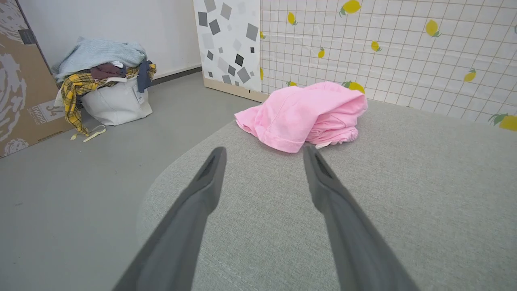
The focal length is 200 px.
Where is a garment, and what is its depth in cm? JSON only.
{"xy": [302, 115], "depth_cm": 28.7}
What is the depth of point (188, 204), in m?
0.074
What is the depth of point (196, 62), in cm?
192.1
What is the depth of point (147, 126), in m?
1.144
